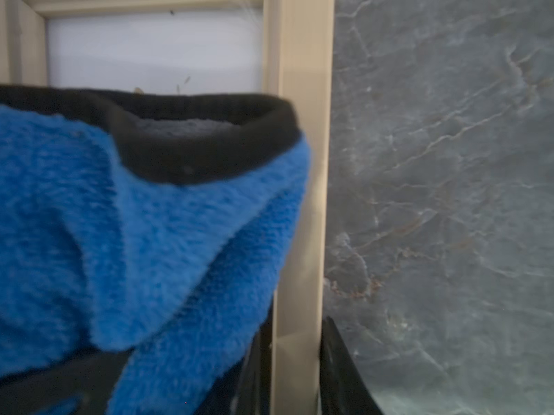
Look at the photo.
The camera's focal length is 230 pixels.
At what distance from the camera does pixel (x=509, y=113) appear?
3.3 in
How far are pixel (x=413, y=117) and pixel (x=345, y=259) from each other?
2.3 in
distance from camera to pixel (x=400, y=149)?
3.6 in
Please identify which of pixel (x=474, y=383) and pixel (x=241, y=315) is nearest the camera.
pixel (x=241, y=315)
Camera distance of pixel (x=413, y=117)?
3.5 in
